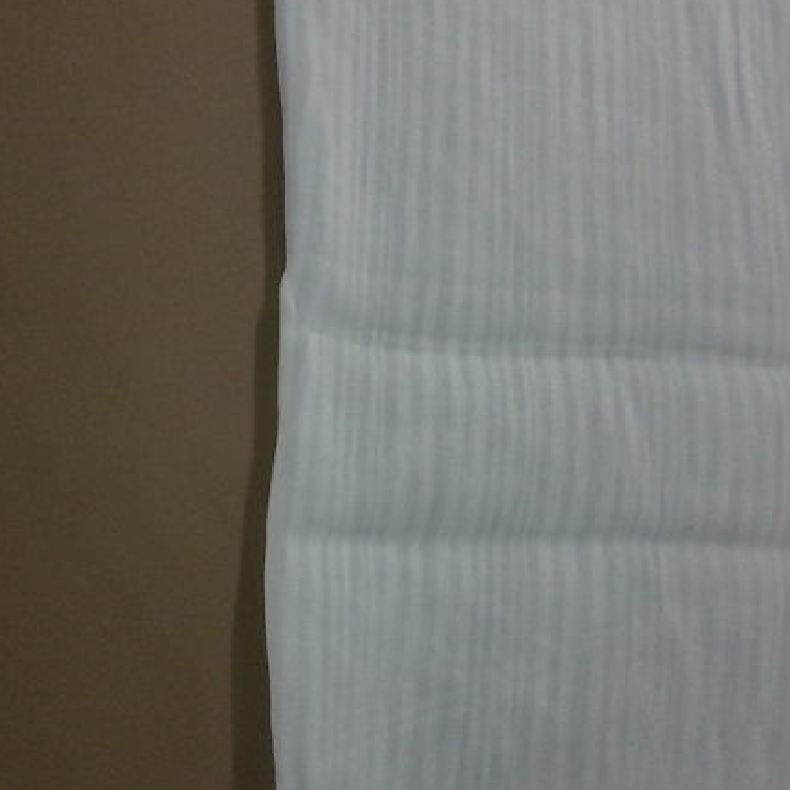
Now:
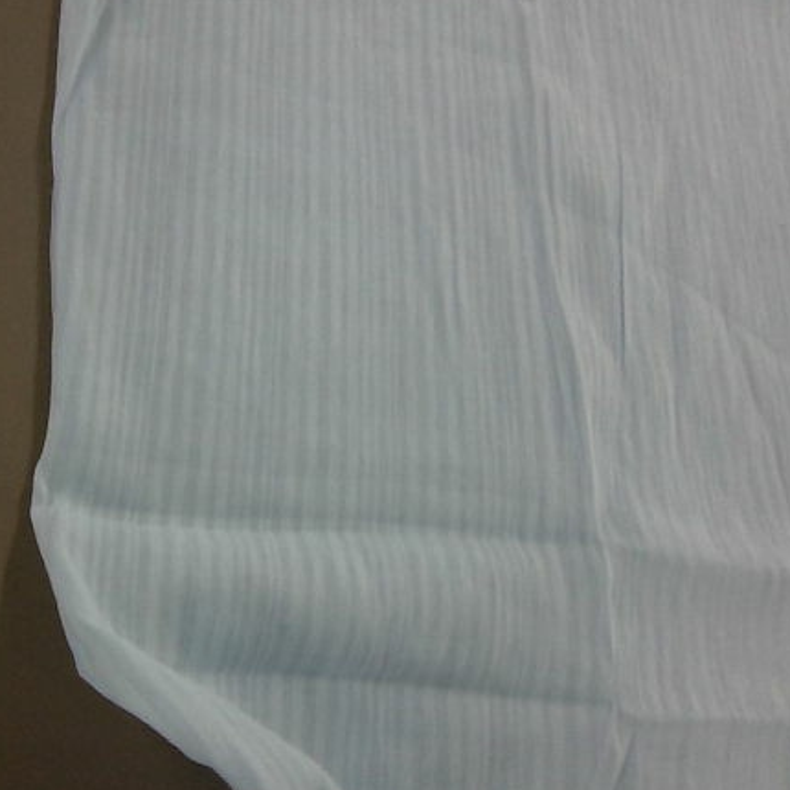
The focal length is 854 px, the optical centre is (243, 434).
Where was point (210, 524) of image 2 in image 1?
[464, 349]
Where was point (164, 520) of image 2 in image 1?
[414, 344]
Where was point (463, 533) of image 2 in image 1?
[749, 363]
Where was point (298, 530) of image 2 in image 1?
[562, 356]
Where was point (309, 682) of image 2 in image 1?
[579, 523]
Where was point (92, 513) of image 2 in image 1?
[336, 333]
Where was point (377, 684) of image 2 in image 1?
[654, 527]
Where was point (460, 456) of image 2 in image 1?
[746, 275]
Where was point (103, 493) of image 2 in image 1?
[347, 311]
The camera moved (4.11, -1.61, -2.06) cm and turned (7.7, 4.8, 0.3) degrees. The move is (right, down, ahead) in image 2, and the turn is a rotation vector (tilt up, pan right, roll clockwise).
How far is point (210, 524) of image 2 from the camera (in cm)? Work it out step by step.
Match in image 1: (464, 349)
Lens distortion: small
With the camera's turn undone = (464, 349) rotated by (-7.7, -4.8, -0.3) degrees = (388, 464)
Parallax in x = 388 − 210 = 178 px
Pixels from centre = 388 − 243 = 145 px
Depth = (focal length × move right − pixels from centre × move ahead) / parallax = (854 × 4.11 − 145 × (-2.06)) / 178 = (3509.94 − (-298.7)) / 178 = 3808.64 / 178 = 21.4 cm
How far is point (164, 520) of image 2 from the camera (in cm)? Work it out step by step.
Match in image 1: (414, 344)
Lens distortion: small
With the camera's turn undone = (414, 344) rotated by (-7.7, -4.8, -0.3) degrees = (340, 459)
Parallax in x = 340 − 164 = 176 px
Pixels from centre = 340 − 243 = 97 px
Depth = (focal length × move right − pixels from centre × move ahead) / parallax = (854 × 4.11 − 97 × (-2.06)) / 176 = (3509.94 − (-199.82)) / 176 = 3709.76 / 176 = 21.1 cm
